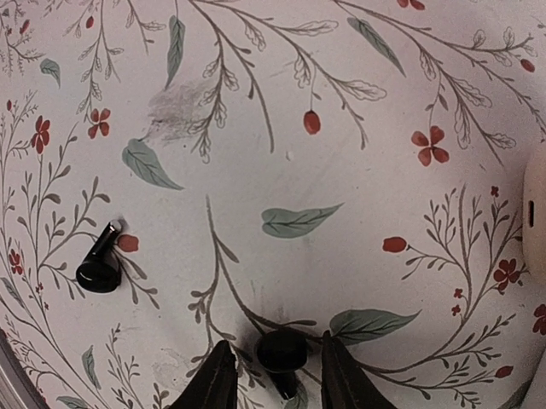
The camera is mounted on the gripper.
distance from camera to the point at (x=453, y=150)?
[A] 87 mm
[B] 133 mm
A
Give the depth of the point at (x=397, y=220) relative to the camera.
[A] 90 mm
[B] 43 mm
A
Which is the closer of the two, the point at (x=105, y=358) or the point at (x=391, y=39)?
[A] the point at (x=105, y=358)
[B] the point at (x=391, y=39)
B
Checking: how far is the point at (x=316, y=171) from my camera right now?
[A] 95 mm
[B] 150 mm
A
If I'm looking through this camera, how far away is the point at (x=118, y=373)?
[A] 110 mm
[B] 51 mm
A
